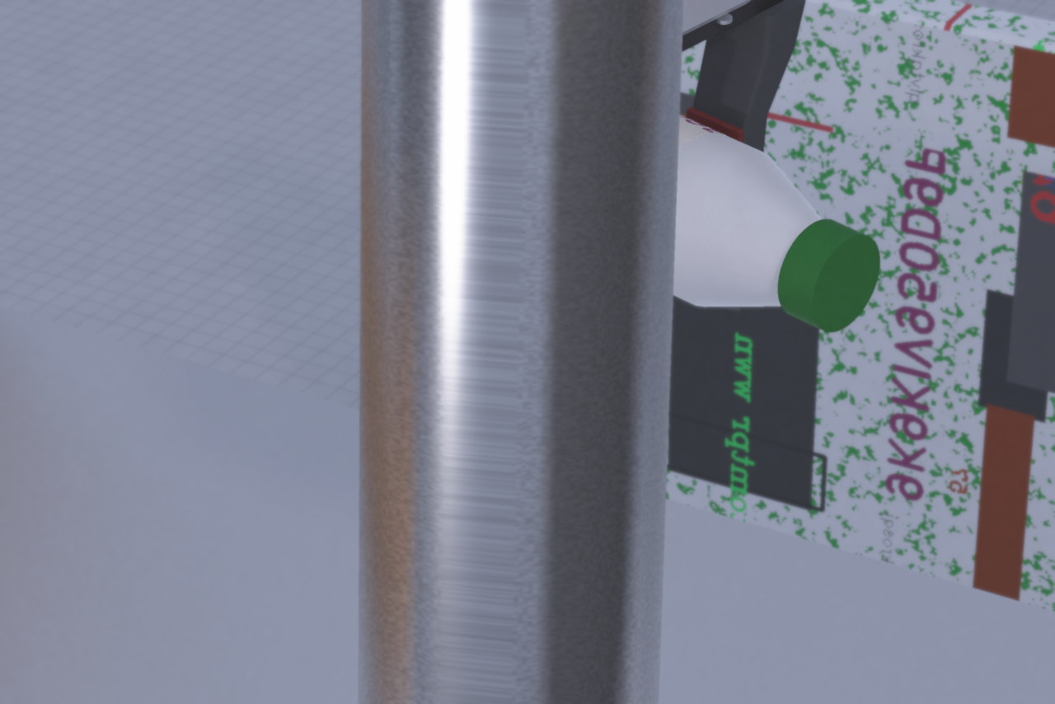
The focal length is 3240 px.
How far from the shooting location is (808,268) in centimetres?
91.6

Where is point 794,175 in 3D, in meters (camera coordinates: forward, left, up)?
(2.242, -0.184, 0.122)

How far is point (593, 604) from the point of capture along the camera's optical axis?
59.5 cm

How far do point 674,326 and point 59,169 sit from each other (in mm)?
1383

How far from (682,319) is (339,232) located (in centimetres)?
114.1

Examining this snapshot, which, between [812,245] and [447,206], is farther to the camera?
[812,245]

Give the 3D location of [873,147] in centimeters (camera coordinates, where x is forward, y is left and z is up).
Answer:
(220.1, -23.5, 13.9)

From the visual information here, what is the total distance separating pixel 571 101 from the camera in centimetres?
56.4

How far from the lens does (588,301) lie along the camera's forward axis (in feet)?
1.889

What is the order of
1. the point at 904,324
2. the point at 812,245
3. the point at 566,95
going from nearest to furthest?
1. the point at 566,95
2. the point at 812,245
3. the point at 904,324

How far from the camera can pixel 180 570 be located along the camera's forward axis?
121.2 cm

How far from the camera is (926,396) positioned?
226.7 centimetres

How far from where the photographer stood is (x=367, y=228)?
1.933ft

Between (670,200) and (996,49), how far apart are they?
5.141 feet

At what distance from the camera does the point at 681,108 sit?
2265 mm

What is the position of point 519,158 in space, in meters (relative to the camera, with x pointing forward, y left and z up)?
(0.565, 0.001, 0.034)

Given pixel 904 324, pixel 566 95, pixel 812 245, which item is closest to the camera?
pixel 566 95

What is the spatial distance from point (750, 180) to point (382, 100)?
14.55 inches

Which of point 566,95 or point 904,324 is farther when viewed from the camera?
point 904,324

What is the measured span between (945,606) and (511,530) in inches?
24.66

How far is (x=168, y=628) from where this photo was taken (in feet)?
3.865

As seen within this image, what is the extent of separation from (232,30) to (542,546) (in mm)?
3362
